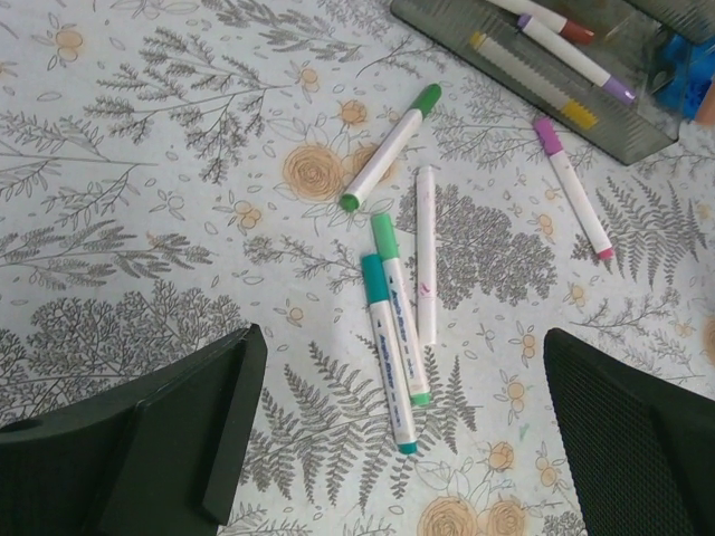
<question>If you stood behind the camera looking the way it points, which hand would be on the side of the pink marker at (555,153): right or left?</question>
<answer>Right</answer>
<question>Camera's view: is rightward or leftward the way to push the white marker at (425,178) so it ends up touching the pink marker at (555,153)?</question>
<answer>Rightward</answer>
